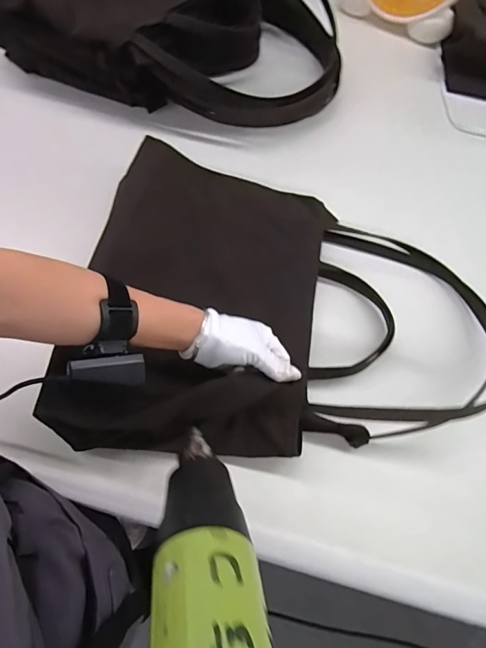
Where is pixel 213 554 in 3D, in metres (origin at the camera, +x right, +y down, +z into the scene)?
(-0.018, 0.142, 0.244)

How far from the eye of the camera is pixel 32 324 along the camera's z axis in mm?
323

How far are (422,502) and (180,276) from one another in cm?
39.2

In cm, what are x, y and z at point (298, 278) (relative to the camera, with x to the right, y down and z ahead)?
(7.3, -6.0, 54.8)

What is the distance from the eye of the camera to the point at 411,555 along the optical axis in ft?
1.446

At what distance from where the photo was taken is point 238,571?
0.241m

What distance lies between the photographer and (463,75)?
0.728 m

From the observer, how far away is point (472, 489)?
472 millimetres

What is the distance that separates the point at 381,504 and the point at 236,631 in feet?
0.999

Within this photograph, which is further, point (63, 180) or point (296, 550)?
point (63, 180)

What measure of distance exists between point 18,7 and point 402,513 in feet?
2.692

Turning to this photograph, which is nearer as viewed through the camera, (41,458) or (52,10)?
(41,458)

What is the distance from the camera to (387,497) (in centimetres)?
46.7

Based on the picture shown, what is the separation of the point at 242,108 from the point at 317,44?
23.8cm

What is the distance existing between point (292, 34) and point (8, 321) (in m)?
0.726

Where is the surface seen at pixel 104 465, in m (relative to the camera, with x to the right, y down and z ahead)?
(-0.160, 0.163, 0.452)

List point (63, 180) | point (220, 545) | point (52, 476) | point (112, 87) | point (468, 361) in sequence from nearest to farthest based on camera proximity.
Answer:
point (220, 545), point (52, 476), point (468, 361), point (112, 87), point (63, 180)

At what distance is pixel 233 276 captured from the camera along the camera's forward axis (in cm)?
53.7

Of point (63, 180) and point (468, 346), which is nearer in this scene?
point (468, 346)

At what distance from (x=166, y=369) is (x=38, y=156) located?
1.847 ft

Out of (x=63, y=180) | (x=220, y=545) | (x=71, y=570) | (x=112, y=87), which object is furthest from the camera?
(x=63, y=180)

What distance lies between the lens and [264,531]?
45.0 cm

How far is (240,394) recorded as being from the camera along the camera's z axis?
0.431 m
